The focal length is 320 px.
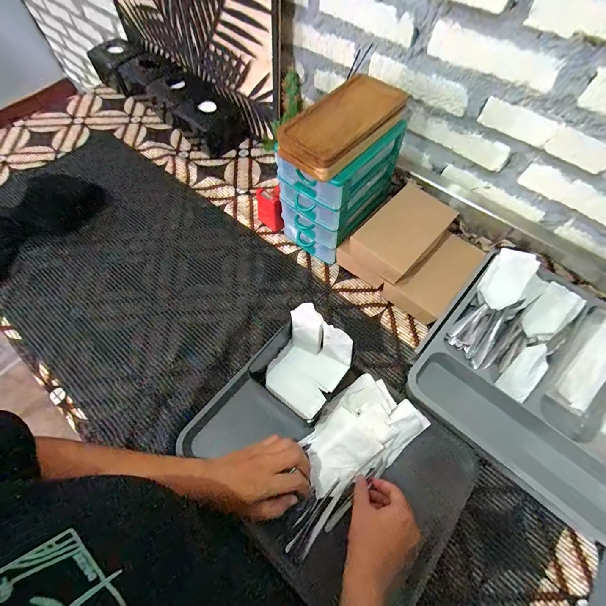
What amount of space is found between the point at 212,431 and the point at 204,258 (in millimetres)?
329

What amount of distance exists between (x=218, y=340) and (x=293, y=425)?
0.644ft

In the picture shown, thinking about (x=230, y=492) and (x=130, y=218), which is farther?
(x=130, y=218)

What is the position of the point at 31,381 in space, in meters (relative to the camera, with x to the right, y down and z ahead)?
(-1.022, 0.296, 1.197)

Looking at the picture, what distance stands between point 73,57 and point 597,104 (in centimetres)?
181.0

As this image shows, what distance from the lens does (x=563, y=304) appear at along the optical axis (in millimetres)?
514

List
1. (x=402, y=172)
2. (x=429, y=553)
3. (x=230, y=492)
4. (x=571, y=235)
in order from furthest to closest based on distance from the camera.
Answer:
(x=402, y=172) → (x=571, y=235) → (x=429, y=553) → (x=230, y=492)

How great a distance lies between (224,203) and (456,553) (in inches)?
28.42

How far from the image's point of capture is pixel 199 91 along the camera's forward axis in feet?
2.557

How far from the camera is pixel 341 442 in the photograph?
425mm

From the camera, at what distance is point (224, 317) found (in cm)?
57.5

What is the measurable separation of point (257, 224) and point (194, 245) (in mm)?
137

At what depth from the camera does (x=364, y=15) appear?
0.513 metres

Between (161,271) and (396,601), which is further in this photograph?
(161,271)

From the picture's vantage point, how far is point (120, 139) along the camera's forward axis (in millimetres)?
812

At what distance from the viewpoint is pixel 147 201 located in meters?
0.707

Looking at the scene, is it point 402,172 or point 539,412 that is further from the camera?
point 402,172

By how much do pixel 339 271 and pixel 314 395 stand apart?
246 millimetres

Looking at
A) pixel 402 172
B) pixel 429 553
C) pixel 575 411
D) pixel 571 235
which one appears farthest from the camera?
pixel 402 172

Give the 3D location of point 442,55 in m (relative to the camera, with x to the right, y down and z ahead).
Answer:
(0.211, -0.375, 0.480)

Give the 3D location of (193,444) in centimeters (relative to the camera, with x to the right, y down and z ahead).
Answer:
(-16.0, 20.6, 46.2)

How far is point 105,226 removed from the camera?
0.664 meters

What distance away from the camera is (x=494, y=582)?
39.6 centimetres
